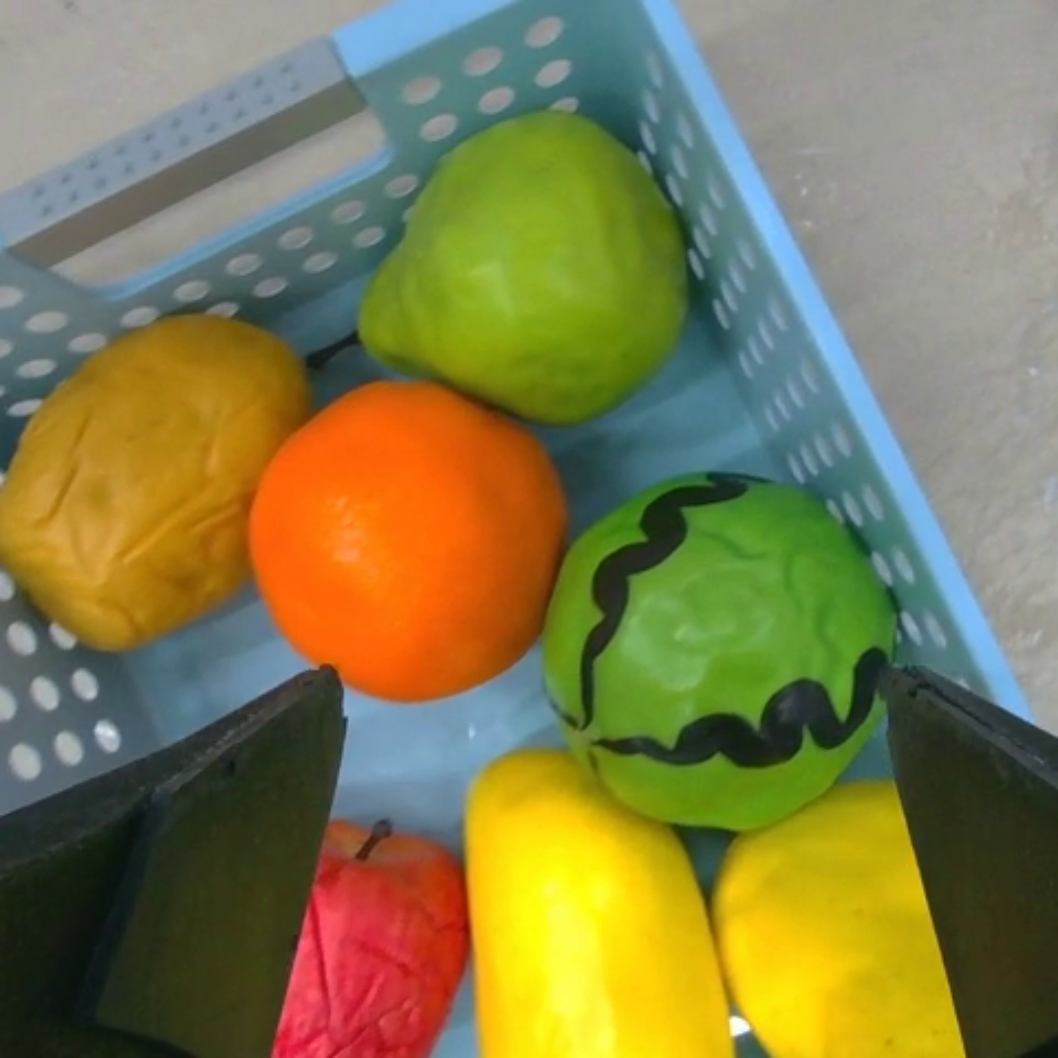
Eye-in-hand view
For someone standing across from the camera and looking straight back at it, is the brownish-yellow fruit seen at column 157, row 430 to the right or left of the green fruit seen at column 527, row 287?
right
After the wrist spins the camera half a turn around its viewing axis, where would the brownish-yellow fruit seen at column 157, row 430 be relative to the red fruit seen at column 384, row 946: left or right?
right
